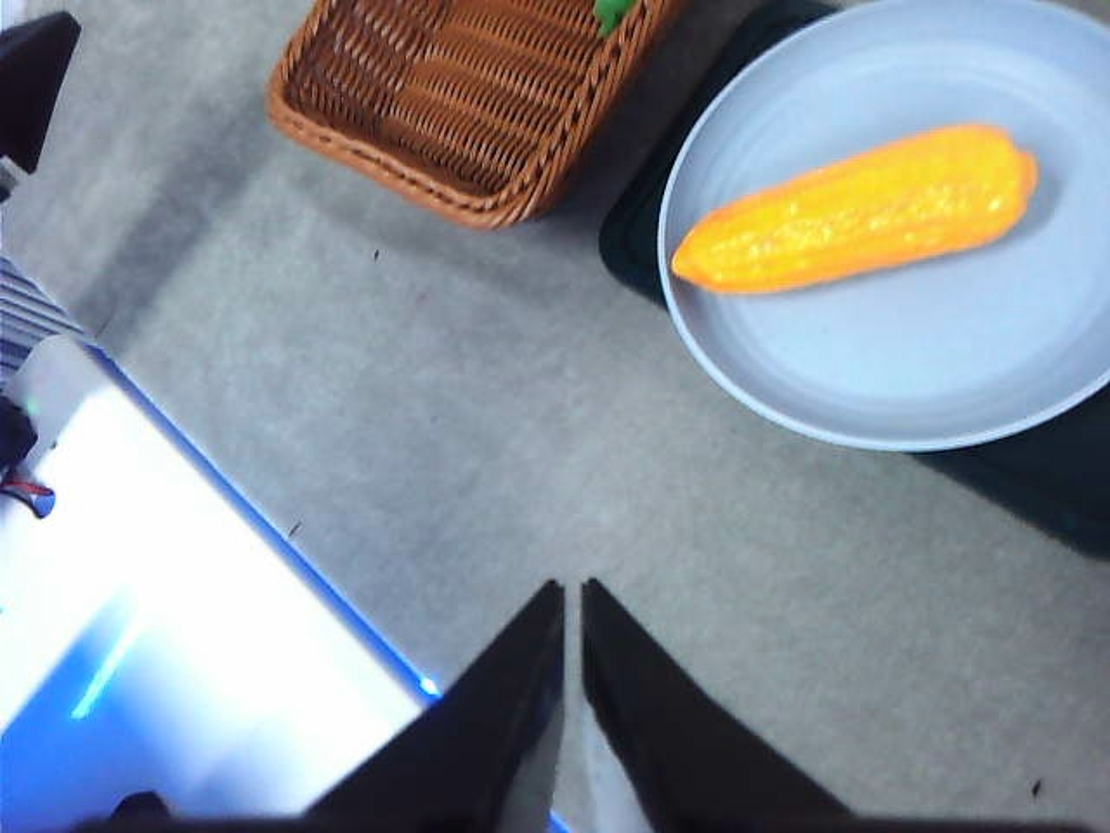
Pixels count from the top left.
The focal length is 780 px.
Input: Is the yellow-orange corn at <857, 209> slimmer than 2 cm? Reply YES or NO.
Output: NO
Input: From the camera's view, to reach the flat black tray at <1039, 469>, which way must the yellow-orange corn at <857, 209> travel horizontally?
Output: right
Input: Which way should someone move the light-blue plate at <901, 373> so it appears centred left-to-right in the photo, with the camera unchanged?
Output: left
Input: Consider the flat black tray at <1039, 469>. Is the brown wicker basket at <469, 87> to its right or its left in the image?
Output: left
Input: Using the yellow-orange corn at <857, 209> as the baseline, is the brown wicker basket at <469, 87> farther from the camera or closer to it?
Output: farther
